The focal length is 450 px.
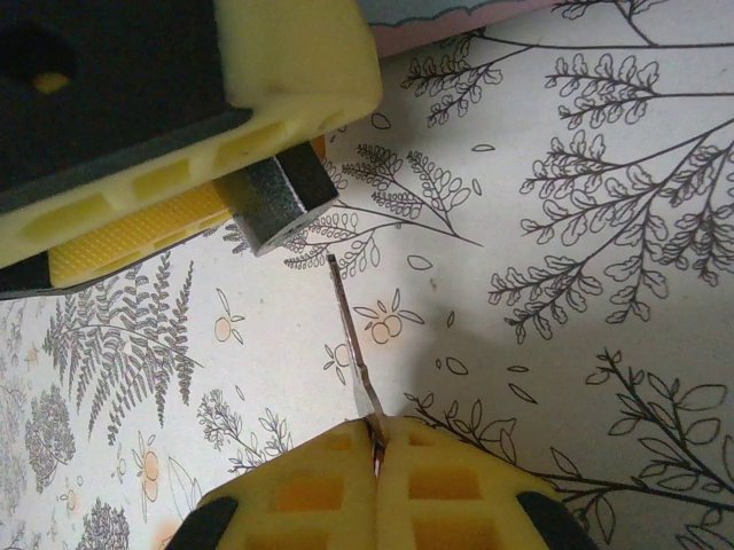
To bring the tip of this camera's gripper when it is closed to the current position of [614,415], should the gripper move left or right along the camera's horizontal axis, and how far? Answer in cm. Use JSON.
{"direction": "right", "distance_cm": 3.9}

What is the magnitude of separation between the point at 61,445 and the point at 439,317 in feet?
0.738

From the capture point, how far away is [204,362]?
148 mm

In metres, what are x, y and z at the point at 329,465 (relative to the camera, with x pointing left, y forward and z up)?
(0.007, 0.072, -0.031)

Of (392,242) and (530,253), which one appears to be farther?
(392,242)

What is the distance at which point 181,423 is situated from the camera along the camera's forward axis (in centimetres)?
15.4

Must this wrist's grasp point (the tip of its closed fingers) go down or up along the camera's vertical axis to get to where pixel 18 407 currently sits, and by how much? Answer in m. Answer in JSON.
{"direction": "down", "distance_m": 0.045}

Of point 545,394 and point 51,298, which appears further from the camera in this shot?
point 51,298

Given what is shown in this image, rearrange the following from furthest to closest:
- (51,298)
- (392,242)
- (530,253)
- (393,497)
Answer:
(51,298) → (392,242) → (530,253) → (393,497)

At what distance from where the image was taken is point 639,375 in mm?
71

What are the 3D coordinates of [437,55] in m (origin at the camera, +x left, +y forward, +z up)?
(-0.015, 0.100, 0.049)

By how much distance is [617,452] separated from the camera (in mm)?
72

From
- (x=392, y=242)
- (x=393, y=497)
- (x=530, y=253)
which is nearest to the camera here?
(x=393, y=497)

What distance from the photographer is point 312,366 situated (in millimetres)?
117

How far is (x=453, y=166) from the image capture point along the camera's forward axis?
9.6cm

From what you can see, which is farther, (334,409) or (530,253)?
(334,409)

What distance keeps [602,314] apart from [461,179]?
3.8cm

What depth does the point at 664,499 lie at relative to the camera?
0.068 metres

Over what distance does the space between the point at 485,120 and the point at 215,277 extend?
100 millimetres

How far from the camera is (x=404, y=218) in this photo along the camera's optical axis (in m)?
0.103

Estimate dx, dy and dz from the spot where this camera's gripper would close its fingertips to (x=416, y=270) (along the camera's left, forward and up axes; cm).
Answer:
(-0.9, 0.6, 3.6)

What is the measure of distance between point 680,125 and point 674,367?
3.8 centimetres

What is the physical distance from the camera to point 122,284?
19.2cm

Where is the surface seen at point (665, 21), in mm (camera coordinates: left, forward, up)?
(-49, 73, 42)

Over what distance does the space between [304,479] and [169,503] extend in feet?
0.375

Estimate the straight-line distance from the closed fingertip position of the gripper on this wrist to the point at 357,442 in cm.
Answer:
1.5
